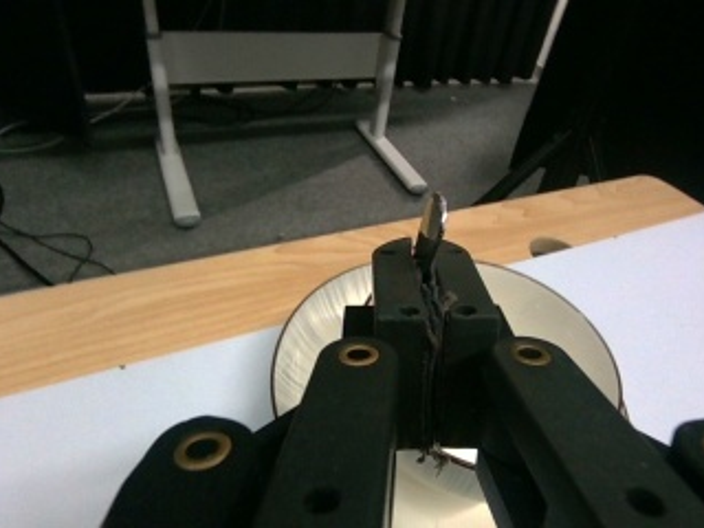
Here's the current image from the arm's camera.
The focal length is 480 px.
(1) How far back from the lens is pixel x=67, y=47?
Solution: 1187 mm
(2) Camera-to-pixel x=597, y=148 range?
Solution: 1365 mm
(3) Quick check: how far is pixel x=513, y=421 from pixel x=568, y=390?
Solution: 9 mm
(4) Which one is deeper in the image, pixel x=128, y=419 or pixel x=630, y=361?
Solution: pixel x=630, y=361
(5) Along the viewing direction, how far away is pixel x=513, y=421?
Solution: 65 mm
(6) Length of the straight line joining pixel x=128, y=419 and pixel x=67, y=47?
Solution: 1268 mm
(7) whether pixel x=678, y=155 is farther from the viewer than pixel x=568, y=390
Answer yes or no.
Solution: yes
